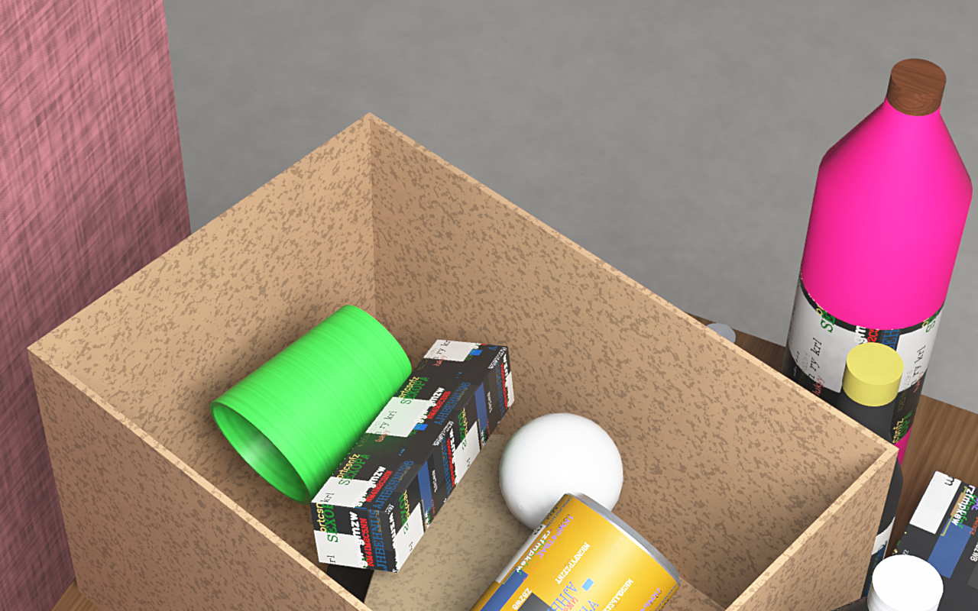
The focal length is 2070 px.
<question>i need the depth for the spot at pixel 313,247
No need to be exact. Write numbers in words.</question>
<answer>Forty-nine inches</answer>
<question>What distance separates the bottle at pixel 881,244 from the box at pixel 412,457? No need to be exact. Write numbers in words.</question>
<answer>Eleven inches</answer>
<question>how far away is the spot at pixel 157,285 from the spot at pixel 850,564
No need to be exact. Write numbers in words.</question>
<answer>Sixteen inches</answer>
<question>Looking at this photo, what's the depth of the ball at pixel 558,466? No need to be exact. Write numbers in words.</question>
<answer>Forty-three inches</answer>
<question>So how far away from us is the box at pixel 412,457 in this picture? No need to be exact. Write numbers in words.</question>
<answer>Forty-four inches</answer>
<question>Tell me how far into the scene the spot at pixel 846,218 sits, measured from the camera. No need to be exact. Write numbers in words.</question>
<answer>Forty-six inches</answer>
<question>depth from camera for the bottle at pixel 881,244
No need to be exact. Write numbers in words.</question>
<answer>Forty-six inches</answer>
